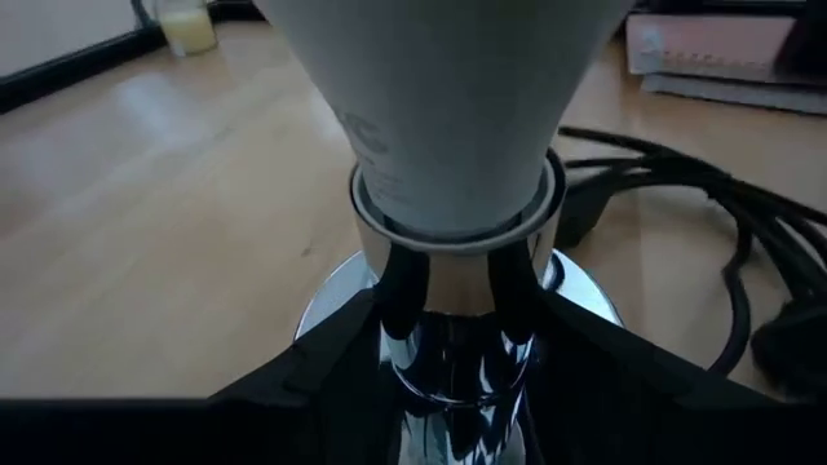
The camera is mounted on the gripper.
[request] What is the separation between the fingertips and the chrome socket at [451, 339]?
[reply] About 0.018 metres
